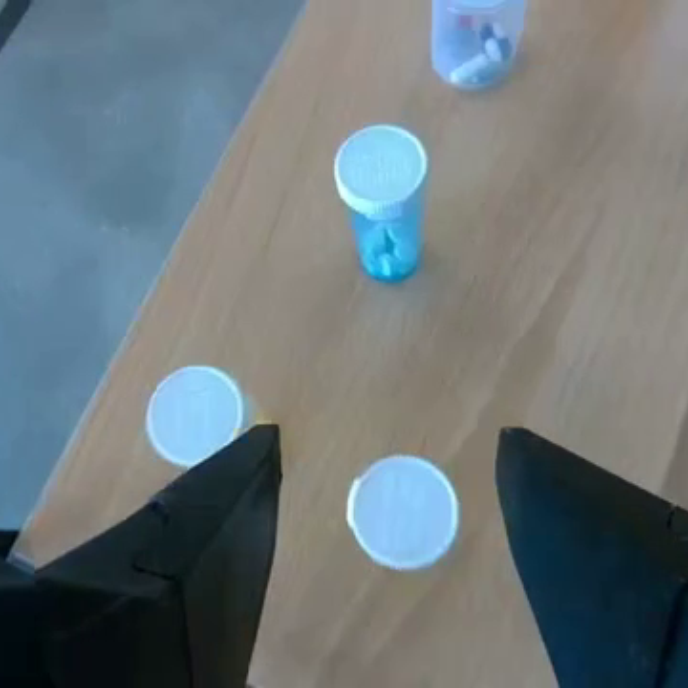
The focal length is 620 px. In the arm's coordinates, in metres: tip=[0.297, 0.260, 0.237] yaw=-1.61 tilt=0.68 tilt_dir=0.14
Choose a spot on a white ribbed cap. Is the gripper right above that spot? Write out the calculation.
White ribbed cap: at (197, 408)
Where the gripper would land: (411, 481)
Gap right in the picture ≈ -0.055 m
Gap up in the picture ≈ 0.020 m
Picture right, in the arm's axes = (cos(yaw), sin(yaw)) = (cos(-1.61), sin(-1.61)) = (-0.039, -0.999)
Picture up, in the arm's axes = (-sin(yaw), cos(yaw)) = (0.999, -0.039)
Move = gap right × picture right + gap up × picture up = -0.055 × (-0.039, -0.999) + 0.020 × (0.999, -0.039) = (0.022, 0.054) m
New position = tip + move = (0.297, 0.260) + (0.022, 0.054) = (0.319, 0.314) m
Length of the move = √(0.022² + 0.054²) = 0.058 m
Lined up (within 0.02 m)? 0.058 ≥ 0.02, so no
